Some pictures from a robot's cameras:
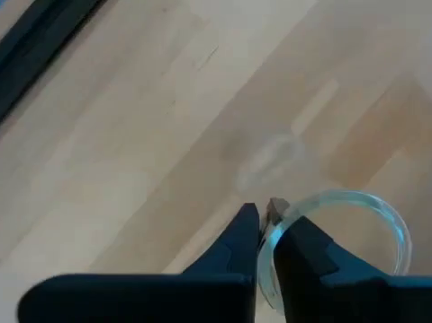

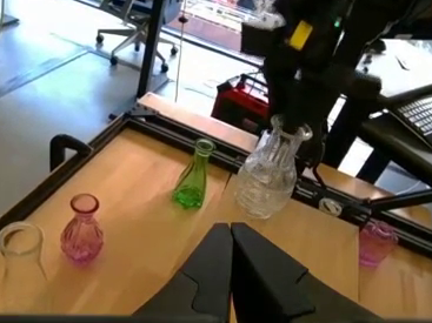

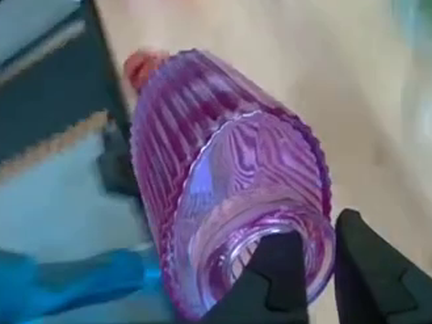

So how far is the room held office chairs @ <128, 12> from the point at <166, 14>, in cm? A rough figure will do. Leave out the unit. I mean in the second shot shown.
52
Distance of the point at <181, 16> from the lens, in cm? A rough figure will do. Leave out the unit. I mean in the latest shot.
57
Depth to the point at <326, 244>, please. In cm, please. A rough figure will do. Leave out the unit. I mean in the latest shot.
9
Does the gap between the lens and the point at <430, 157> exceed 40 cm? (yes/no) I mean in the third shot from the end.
no
